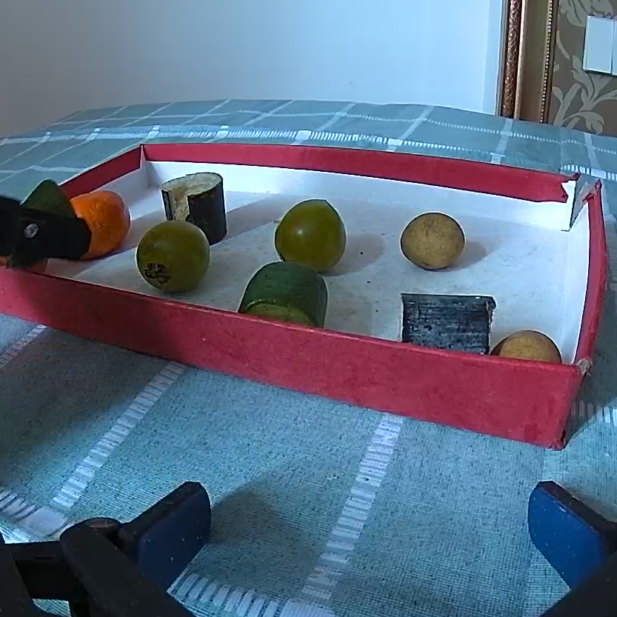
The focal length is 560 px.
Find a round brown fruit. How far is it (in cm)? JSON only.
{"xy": [431, 241], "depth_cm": 25.6}
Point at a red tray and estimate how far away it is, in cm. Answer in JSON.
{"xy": [488, 395], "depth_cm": 16.9}
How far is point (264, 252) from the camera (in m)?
0.286
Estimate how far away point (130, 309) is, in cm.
19.6
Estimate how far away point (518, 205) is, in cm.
31.0
